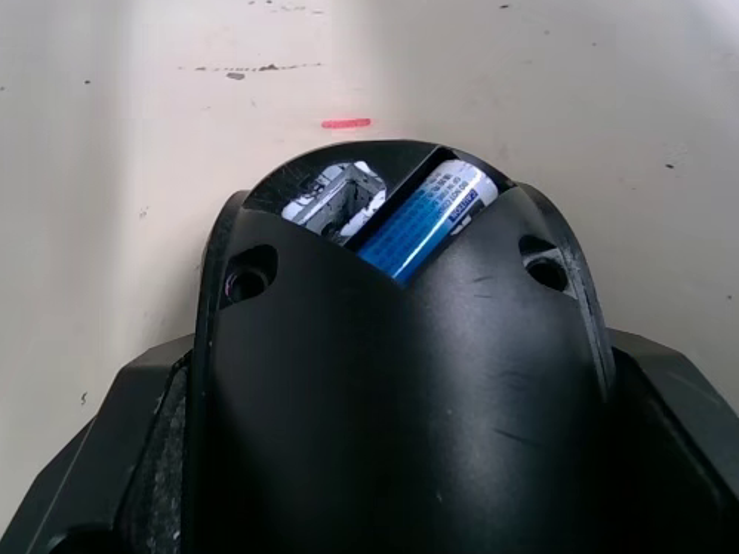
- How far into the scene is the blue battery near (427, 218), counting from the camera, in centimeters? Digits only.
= 9.1
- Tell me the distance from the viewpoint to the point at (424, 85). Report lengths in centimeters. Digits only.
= 14.4
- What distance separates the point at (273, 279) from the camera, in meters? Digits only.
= 0.084
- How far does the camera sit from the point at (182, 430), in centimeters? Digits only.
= 7.2
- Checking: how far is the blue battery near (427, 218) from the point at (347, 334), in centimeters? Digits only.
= 2.5
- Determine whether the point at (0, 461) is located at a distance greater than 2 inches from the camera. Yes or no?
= Yes
